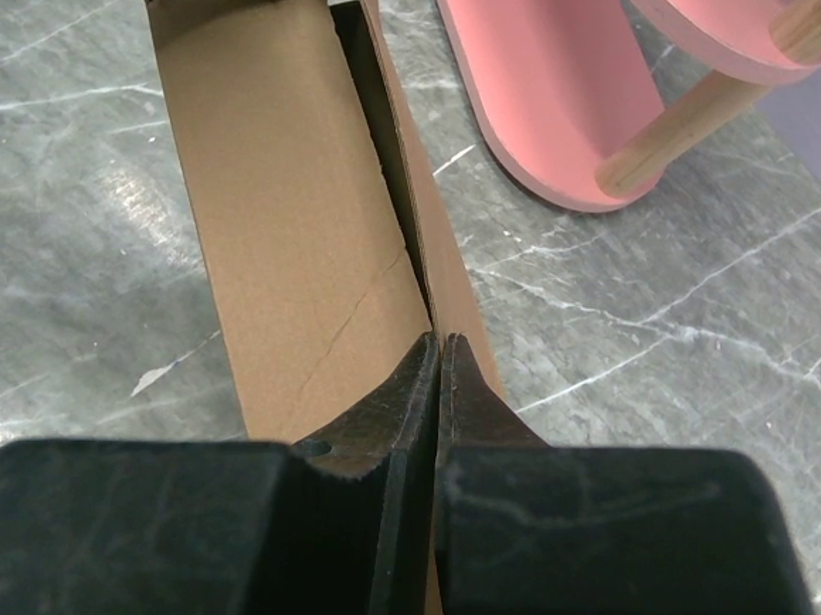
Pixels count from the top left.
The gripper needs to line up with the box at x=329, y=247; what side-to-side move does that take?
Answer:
Left 3.8 cm.
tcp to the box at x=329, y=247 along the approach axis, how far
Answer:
4.2 cm.
